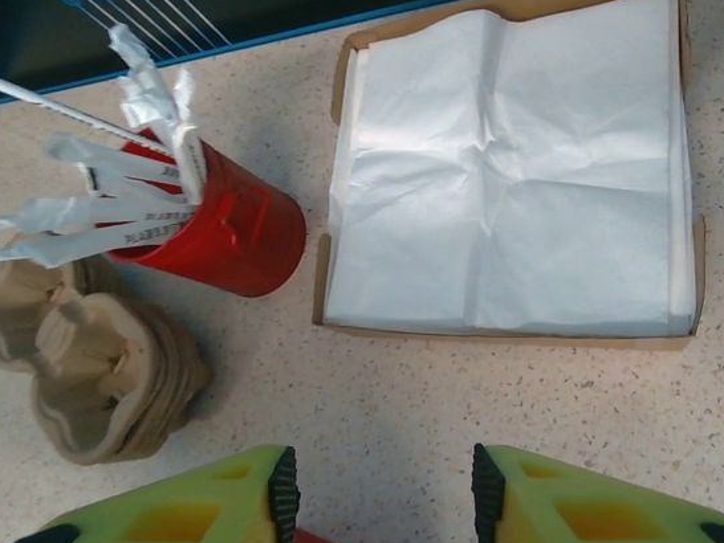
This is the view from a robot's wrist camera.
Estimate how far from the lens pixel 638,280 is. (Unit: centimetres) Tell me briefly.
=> From the lens, pixel 638,280 is about 25.6 centimetres away.
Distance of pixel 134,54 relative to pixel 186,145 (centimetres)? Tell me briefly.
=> From pixel 186,145 to pixel 134,54 it is 4.4 centimetres.
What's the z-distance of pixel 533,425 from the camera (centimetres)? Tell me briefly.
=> In camera coordinates, pixel 533,425 has a depth of 30.4 centimetres.
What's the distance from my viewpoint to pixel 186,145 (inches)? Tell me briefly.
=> From the viewpoint of this photo, pixel 186,145 is 10.1 inches away.
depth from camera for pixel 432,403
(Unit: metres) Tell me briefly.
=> Measured from the camera, pixel 432,403 is 0.334 metres away.
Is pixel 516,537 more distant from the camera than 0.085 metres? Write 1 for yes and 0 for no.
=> 0
